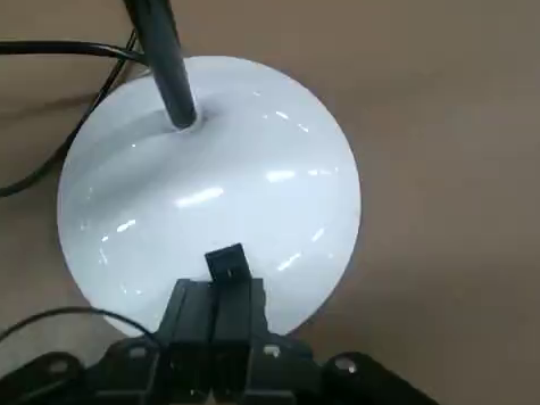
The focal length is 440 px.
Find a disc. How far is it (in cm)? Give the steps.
Pixel: (155, 195)
Endpoints: (59, 188), (360, 199)
Size in the image = √((360 − 59)² + (199 − 188)²) = 301 px
Physical size ≈ 13.9 cm
Depth = focal length × physical size / size in the image = 440 × 13.9 / 301 = 20.3 cm
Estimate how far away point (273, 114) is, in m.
0.208
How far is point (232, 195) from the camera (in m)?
0.197
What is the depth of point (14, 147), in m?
0.216
